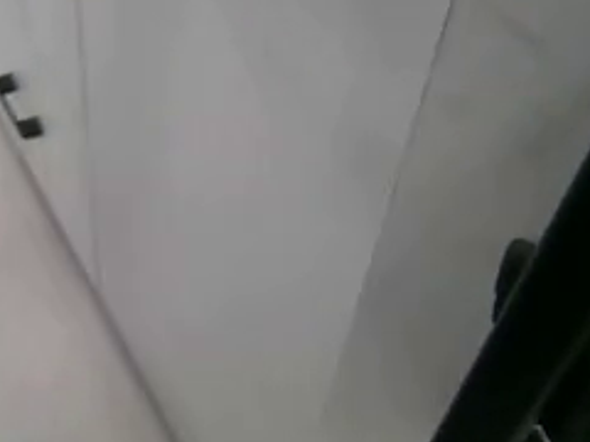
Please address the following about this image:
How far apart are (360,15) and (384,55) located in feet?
0.05

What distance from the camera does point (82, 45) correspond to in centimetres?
55.6

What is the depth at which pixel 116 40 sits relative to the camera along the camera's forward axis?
48.5cm

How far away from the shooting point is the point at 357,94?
278 millimetres

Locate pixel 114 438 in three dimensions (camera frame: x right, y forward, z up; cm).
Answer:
(-18.1, 77.1, -21.9)

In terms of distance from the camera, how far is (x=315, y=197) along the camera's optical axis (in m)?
0.32

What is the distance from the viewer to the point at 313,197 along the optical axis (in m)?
0.33

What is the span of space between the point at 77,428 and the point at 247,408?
370 millimetres

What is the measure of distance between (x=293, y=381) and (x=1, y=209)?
66.6 cm

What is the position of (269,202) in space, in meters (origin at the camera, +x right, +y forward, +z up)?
(-0.013, 0.364, 0.008)

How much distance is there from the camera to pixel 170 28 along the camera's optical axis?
405 mm

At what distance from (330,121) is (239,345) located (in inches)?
7.71

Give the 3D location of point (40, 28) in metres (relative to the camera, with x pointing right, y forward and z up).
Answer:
(-0.213, 0.652, 0.162)

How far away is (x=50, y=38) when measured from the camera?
0.64 meters

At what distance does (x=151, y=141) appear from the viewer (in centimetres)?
48.5

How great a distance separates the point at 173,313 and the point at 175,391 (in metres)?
0.09

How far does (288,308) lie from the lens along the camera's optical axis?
380mm
